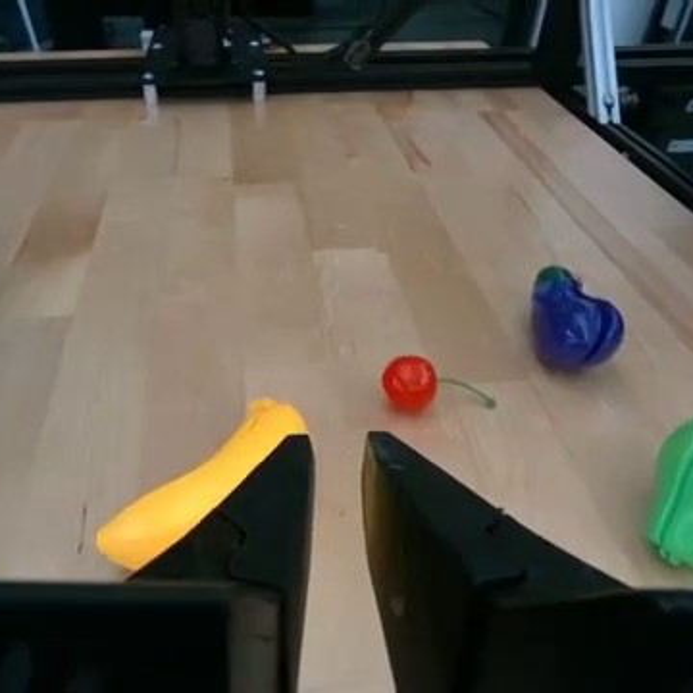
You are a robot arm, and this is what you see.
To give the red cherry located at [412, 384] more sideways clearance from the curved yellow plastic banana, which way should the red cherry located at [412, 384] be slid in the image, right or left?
Right.
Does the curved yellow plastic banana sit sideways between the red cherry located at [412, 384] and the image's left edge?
Yes.
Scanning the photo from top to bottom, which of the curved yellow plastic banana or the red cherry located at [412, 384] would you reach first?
The red cherry.
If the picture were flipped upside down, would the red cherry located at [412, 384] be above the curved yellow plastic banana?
No.
